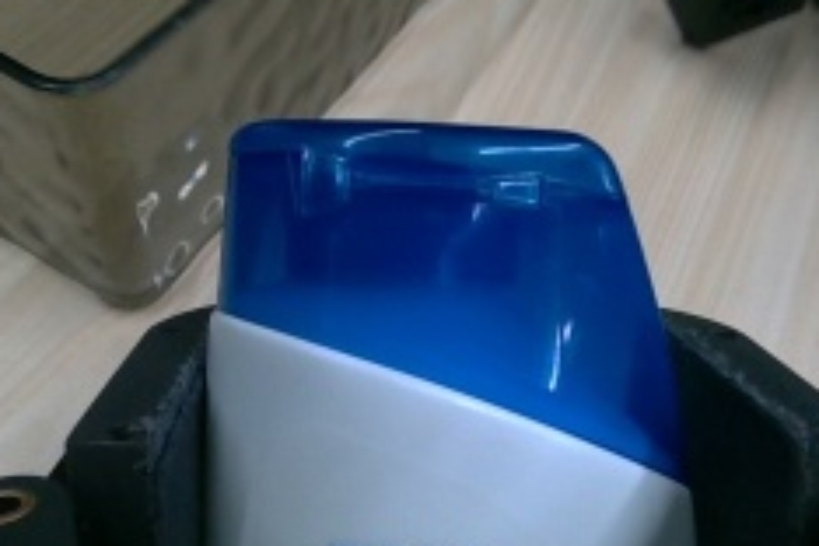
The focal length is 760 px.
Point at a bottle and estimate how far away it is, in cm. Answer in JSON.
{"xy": [449, 544], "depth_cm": 7.1}
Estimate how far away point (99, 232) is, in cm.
16.7
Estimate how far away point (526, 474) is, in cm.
7.1
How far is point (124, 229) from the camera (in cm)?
16.7
